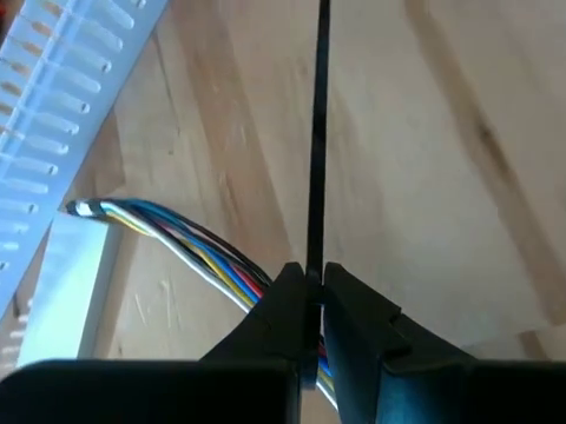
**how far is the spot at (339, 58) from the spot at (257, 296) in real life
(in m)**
0.110

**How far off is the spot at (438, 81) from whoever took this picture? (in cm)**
15.0

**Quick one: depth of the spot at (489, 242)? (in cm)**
13.2

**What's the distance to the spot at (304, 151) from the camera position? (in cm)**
17.0

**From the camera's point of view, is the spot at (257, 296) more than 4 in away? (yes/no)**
Yes

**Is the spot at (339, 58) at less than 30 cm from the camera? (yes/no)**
Yes

